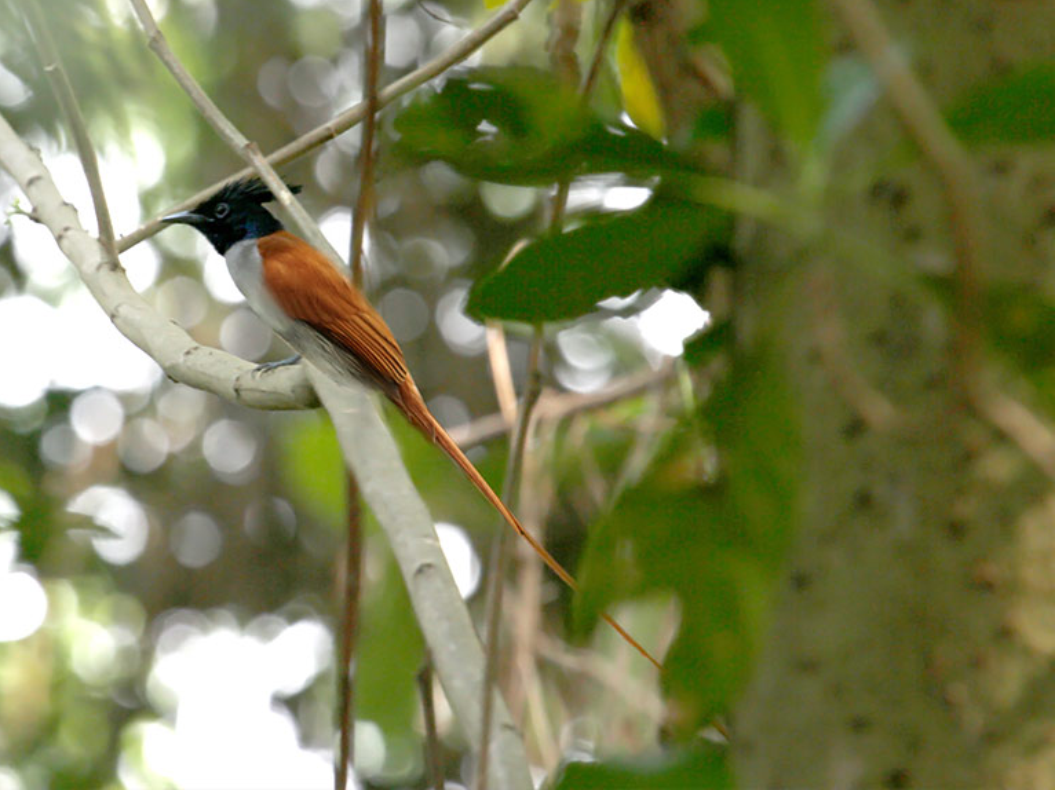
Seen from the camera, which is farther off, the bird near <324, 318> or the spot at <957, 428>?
the bird near <324, 318>
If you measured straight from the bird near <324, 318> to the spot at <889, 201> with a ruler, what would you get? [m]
0.426 m
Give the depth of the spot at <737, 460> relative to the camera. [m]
0.306 m
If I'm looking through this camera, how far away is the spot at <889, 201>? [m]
0.312 m
